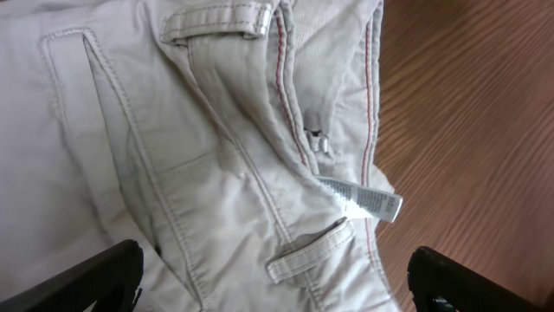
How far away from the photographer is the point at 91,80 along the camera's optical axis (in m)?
0.167

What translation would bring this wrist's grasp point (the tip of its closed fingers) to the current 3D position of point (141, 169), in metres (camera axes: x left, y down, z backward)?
(0.083, -0.026, -0.077)

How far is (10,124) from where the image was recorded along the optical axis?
15.6 centimetres

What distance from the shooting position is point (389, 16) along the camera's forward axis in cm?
26.6

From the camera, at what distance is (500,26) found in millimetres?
324

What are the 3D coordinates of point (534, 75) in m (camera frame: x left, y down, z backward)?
(-0.316, -0.100, -0.344)

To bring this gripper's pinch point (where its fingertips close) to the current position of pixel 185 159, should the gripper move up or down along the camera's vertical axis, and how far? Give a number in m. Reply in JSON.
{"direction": "up", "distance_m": 0.032}

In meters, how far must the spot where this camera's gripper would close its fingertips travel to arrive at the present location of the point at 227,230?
0.094

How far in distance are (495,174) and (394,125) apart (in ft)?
0.503

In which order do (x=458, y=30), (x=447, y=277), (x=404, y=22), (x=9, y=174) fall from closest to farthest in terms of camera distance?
1. (x=447, y=277)
2. (x=9, y=174)
3. (x=404, y=22)
4. (x=458, y=30)

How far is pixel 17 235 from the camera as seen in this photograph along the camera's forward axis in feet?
0.513

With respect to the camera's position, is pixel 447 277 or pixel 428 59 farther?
pixel 428 59

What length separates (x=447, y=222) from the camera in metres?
0.286

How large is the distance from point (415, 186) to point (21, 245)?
0.989 feet

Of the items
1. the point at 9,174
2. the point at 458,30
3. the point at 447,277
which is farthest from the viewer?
the point at 458,30

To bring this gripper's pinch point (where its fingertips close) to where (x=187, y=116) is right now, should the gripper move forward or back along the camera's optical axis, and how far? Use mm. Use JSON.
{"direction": "forward", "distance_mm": 84}

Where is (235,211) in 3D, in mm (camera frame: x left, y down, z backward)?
(28, 36, -183)

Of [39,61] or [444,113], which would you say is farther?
[444,113]

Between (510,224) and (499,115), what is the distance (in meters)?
0.126

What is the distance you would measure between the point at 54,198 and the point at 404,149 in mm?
274

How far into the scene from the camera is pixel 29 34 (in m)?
0.158

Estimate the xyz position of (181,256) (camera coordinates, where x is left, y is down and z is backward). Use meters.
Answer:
(0.060, 0.061, -0.173)

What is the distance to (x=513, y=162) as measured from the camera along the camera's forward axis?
0.326 m

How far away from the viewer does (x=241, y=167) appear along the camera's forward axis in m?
0.183

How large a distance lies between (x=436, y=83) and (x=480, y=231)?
0.168 metres

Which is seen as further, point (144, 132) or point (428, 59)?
point (428, 59)

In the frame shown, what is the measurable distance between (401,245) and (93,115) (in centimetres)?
26.9
